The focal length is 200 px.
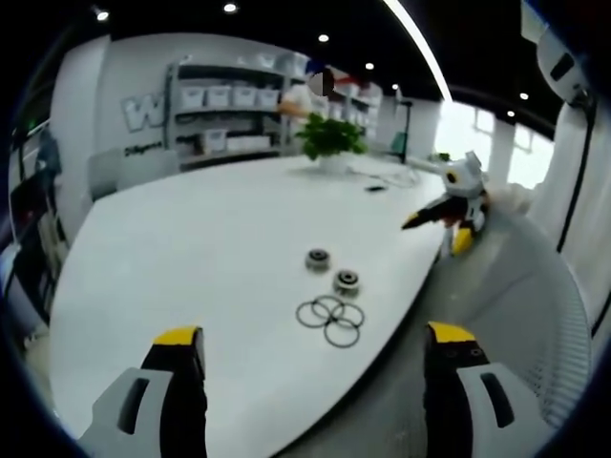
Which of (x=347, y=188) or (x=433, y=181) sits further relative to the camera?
(x=433, y=181)

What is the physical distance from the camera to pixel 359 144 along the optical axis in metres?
0.861

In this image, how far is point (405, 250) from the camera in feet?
1.322

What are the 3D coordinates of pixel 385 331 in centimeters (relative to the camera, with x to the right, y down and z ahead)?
(9.7, 12.7, 22.7)

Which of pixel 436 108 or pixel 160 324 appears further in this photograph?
pixel 436 108

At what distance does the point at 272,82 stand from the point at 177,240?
9.632 ft

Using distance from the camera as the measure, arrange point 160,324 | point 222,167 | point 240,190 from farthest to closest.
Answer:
point 222,167 > point 240,190 > point 160,324

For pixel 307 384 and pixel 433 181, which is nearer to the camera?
pixel 307 384

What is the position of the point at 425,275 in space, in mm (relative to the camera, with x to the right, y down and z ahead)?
(216, 79, 331)

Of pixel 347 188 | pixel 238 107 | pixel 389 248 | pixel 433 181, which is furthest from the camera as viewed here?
pixel 238 107

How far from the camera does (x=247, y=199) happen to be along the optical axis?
0.600 metres

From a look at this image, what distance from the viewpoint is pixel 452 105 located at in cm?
329.2

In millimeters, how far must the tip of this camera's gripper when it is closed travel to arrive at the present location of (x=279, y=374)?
111

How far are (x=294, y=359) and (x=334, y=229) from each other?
1.044 ft

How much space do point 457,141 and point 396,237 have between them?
5.014 meters

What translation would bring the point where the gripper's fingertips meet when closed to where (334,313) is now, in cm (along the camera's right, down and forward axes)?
(2.9, 4.8, 13.8)

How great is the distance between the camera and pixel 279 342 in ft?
0.686

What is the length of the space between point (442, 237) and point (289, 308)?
17.95 inches

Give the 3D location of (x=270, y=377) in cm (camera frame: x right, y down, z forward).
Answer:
(-4.1, 14.8, 16.8)

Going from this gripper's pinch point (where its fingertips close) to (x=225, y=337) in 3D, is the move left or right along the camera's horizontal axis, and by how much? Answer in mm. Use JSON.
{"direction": "left", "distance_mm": 104}

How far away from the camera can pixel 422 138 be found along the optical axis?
412.5cm

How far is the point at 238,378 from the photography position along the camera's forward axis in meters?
0.160

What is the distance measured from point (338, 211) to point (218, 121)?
2.608 m

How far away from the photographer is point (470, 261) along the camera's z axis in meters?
0.254

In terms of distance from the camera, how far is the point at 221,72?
1683 mm

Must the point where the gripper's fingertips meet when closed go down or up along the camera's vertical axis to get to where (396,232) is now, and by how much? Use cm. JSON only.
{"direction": "up", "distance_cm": 6.1}

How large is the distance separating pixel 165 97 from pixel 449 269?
9.600 feet
